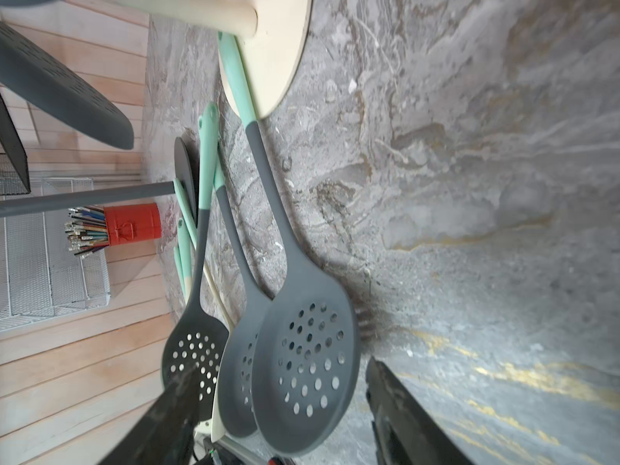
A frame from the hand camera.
[request] I need the depth offset of the point at (78, 210) relative to the point at (290, 49), please. Reply in plain English.
[reply] Behind the point at (290, 49), at a greater camera distance, sits the point at (78, 210), by 360 mm.
[request] I'm wondering how far the point at (290, 49) is from the point at (572, 223). Reply in plain English.
[reply] The point at (572, 223) and the point at (290, 49) sit about 177 mm from each other.
[request] Is the point at (176, 92) nearer to the camera than the point at (572, 223), or the other way round? Reply in plain English.
[reply] Between the point at (572, 223) and the point at (176, 92), the one closer to the camera is the point at (572, 223).
[request] From where this photo was taken, how far away is the point at (555, 399)? Reply in plain English.
[reply] Measured from the camera, the point at (555, 399) is 106 mm away.
[request] Of the point at (86, 174) and the point at (593, 44), is the latter farther from the camera?
[reply] no
